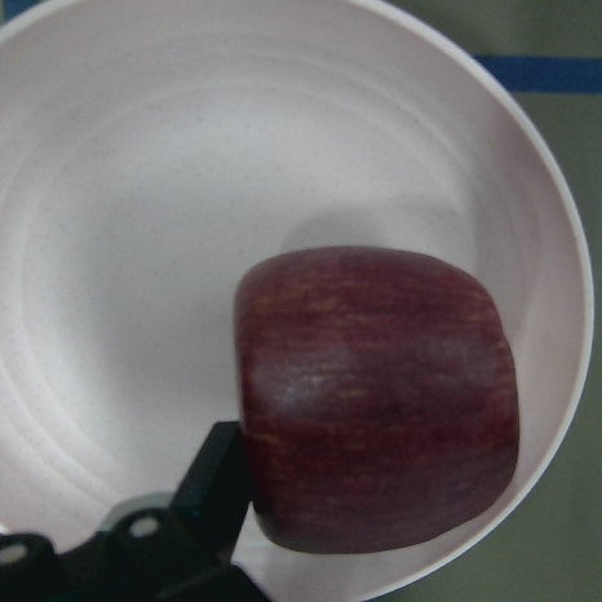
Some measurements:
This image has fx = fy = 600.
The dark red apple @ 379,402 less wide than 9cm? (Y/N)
Y
